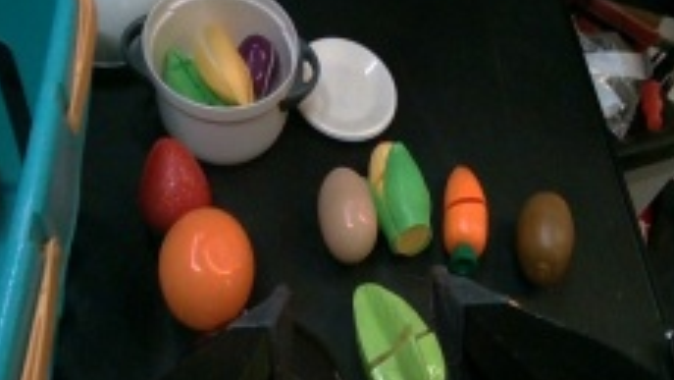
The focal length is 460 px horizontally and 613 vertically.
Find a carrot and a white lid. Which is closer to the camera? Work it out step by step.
Carrot: pixel (466, 213), depth ≈ 36.8 cm
White lid: pixel (345, 95), depth ≈ 43.6 cm
Comparison: 36.8 < 43.6
Answer: carrot
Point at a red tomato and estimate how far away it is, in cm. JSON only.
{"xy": [169, 181], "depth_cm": 31.6}
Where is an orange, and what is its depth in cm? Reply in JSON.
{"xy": [204, 266], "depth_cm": 28.4}
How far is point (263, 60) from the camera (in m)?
0.395
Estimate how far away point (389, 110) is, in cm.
43.1
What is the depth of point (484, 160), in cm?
44.1
